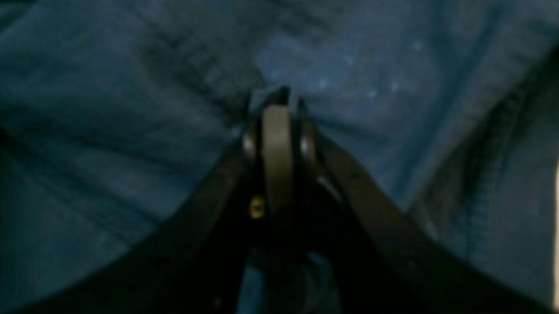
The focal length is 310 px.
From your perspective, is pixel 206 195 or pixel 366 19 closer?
pixel 206 195

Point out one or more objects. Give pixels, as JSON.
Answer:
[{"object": "t-shirt", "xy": [154, 90]}]

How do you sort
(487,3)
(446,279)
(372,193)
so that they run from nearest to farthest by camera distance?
(446,279) < (372,193) < (487,3)

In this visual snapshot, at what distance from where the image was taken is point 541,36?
0.102 meters

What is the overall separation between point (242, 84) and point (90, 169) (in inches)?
2.46

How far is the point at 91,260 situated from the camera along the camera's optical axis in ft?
0.376

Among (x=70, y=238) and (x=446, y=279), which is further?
(x=70, y=238)

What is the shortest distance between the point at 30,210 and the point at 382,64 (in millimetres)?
141

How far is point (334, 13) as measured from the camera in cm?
11.4

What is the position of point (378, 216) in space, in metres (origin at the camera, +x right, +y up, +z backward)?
(0.022, -0.013, -0.067)

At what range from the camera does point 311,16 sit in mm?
114

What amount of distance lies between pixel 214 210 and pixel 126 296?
2.5 cm

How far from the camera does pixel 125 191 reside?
4.45 inches

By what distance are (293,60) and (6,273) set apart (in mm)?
130

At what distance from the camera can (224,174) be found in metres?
0.083

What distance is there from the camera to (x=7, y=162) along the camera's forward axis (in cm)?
11.8

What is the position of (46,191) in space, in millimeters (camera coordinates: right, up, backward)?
(-86, -13, -117)

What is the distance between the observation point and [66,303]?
0.048 meters
